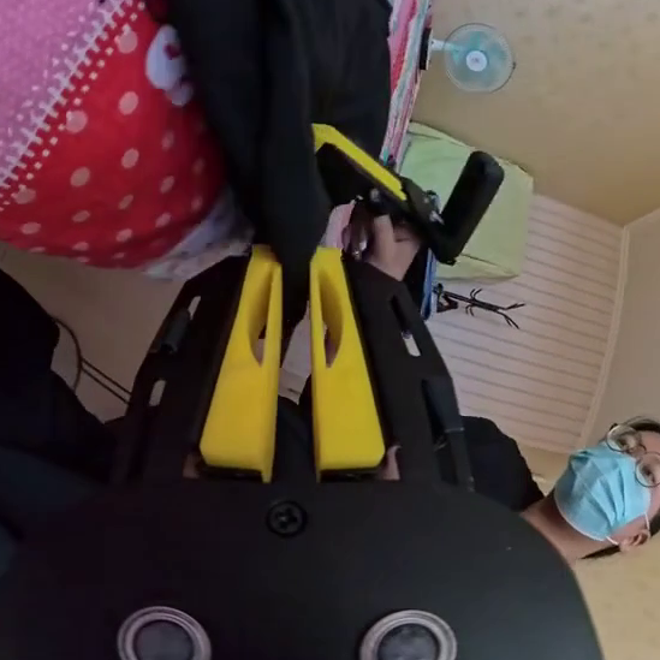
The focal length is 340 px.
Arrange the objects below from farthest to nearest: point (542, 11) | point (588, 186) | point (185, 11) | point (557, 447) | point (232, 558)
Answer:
point (557, 447)
point (588, 186)
point (542, 11)
point (185, 11)
point (232, 558)

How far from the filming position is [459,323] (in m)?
2.739

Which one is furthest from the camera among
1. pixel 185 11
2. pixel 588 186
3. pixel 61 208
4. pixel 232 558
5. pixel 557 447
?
pixel 557 447

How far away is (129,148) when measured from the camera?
0.096 metres

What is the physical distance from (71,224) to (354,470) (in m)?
0.129

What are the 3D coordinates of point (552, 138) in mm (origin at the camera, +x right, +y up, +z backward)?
(1595, 1224, -1815)

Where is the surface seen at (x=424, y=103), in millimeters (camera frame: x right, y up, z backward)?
(705, 1534, -1962)

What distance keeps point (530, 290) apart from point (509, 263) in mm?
478

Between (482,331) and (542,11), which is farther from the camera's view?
(482,331)

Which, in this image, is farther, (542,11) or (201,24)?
(542,11)

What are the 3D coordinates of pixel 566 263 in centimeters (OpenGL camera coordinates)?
(216.4, 49.1, -263.0)

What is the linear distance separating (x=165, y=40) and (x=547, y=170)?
119.32 inches

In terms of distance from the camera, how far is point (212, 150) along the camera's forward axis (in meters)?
0.136

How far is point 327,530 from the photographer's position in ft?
0.173

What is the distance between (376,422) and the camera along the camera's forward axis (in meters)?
0.075

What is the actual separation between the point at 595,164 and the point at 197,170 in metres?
2.875

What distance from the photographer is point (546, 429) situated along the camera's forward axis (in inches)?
110.54

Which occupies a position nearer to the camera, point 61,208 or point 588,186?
point 61,208

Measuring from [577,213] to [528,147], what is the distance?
3.442 ft

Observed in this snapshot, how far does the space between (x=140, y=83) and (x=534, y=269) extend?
321.1 centimetres

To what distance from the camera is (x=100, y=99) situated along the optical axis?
73 mm

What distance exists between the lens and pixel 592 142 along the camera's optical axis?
1.660 metres

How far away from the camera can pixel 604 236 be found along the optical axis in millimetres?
2554
